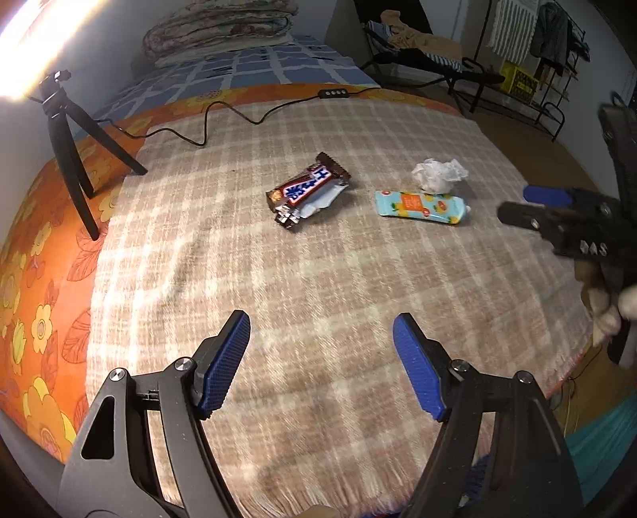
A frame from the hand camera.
[INFO] more distant of pixel (375, 243) / pixel (521, 230): pixel (521, 230)
[INFO] pixel (190, 132) depth from viewpoint: 0.29 m
[INFO] viewer distance to pixel (228, 452): 0.12 m
[INFO] distance camera to pixel (479, 106): 1.35 m
[INFO] camera-to-pixel (409, 361) distance: 0.09 m
[INFO] camera range to pixel (207, 218): 0.21 m
